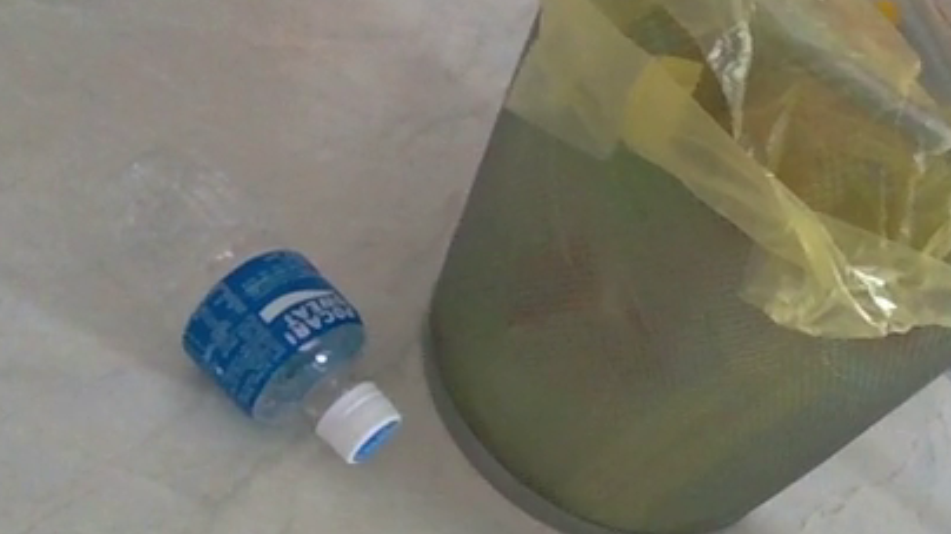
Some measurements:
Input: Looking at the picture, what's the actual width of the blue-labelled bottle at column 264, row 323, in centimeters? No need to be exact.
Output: 6 centimetres
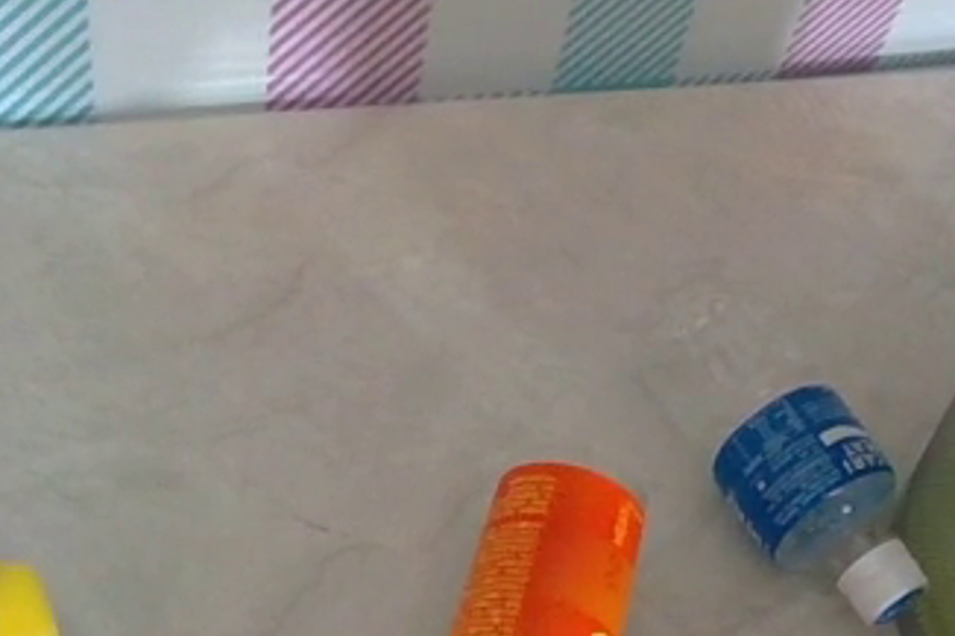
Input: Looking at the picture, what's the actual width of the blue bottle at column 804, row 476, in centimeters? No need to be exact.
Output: 6 centimetres
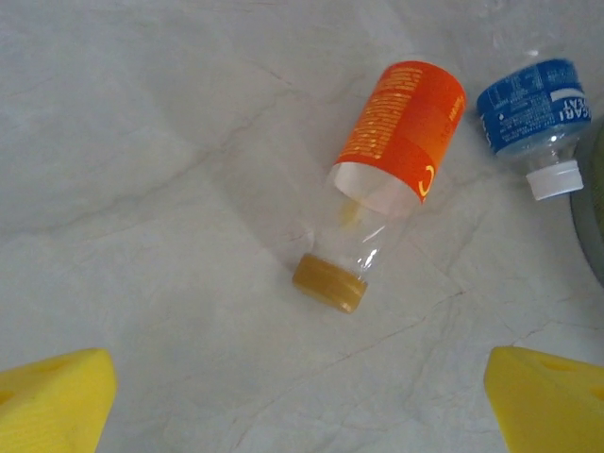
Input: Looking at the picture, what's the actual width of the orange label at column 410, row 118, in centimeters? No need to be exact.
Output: 5 centimetres
